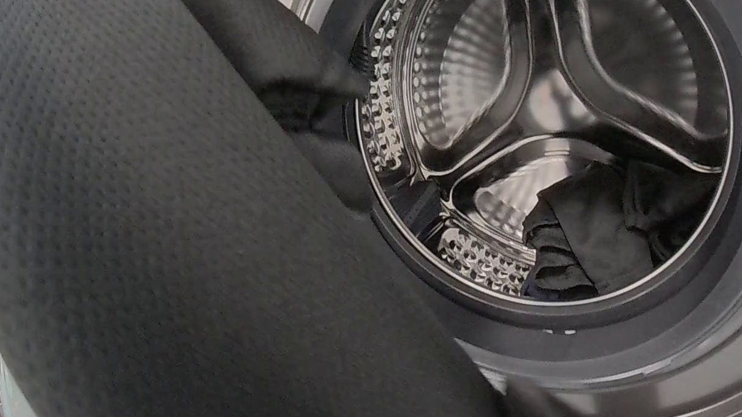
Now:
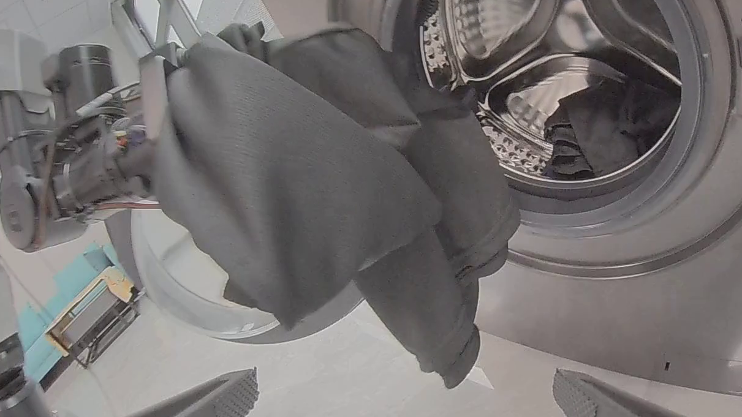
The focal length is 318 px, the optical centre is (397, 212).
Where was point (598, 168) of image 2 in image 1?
[603, 281]
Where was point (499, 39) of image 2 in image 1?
[463, 125]
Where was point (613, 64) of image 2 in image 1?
[600, 144]
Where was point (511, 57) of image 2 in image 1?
[477, 144]
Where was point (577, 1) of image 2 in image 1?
[552, 73]
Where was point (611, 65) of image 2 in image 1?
[598, 146]
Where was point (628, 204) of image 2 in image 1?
[665, 341]
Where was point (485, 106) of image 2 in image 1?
[449, 204]
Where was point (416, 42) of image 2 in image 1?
[344, 115]
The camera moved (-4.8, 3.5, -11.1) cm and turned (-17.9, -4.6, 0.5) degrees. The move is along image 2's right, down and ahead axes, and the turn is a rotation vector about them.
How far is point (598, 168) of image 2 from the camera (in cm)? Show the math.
Same point in image 1: (603, 281)
Lens distortion: too large to triangulate
Depth ≈ 33.9 cm
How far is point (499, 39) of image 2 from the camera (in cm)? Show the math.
Same point in image 1: (463, 125)
Lens distortion: too large to triangulate
Depth ≈ 51.1 cm
